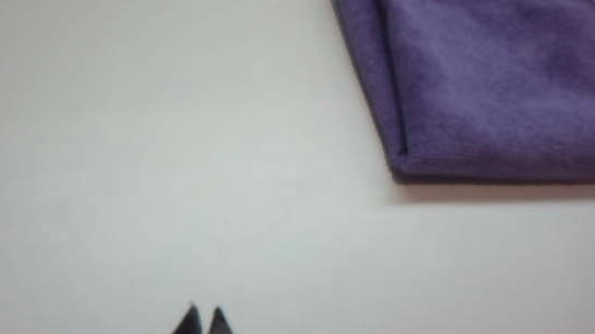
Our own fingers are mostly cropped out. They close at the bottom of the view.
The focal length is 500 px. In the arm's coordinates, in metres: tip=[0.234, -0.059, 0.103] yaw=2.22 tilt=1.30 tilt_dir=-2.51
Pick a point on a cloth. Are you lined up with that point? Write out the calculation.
Cloth: at (474, 71)
Spot straight below the gripper: below the picture
Gap right in the picture ~ 0.129 m
Gap up in the picture ~ 0.168 m
Picture right, in the arm's axes = (cos(yaw), sin(yaw)) = (cos(2.22), sin(2.22)) = (-0.605, 0.797)
Picture up, in the arm's axes = (-sin(yaw), cos(yaw)) = (-0.797, -0.605)
Move = gap right * picture right + gap up * picture up = 0.129 * (-0.605, 0.797) + 0.168 * (-0.797, -0.605) = (-0.212, 0.001) m
Goal = tip + move = (0.234, -0.059) + (-0.212, 0.001) = (0.022, -0.058) m
Distance to move = sqrt((-0.212)**2 + 0.001**2) = 0.212 m
Lined up (within 0.02 m)? 0.212 >= 0.02, so no
